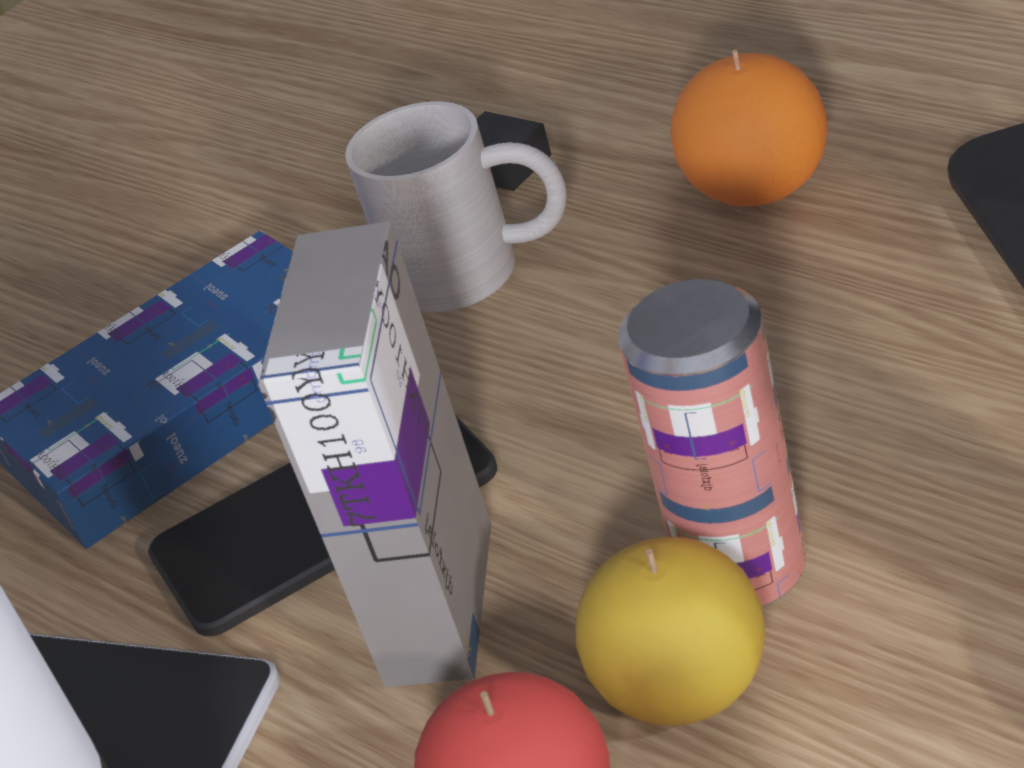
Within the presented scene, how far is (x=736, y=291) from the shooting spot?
2.238 feet

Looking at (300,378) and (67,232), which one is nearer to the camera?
(300,378)

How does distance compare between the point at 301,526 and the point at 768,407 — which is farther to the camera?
the point at 301,526

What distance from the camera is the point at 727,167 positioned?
909 mm

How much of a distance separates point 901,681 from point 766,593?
65 mm

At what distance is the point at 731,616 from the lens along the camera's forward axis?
673 millimetres

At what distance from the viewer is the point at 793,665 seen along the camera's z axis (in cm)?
71.7

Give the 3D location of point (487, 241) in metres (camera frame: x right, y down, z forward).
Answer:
(-0.012, -0.071, 0.929)

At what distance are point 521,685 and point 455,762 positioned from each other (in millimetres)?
37

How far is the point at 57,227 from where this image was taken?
3.585 ft

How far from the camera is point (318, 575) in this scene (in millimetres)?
811

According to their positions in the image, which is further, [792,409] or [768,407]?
[792,409]

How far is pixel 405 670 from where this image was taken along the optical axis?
2.454 ft

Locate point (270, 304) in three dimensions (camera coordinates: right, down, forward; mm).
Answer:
(-119, -39, 916)

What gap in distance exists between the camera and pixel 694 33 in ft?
3.588

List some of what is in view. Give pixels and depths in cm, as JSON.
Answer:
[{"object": "box", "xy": [379, 452], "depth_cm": 67.0}]

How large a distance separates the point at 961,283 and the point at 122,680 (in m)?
0.419

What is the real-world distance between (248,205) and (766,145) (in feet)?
1.044
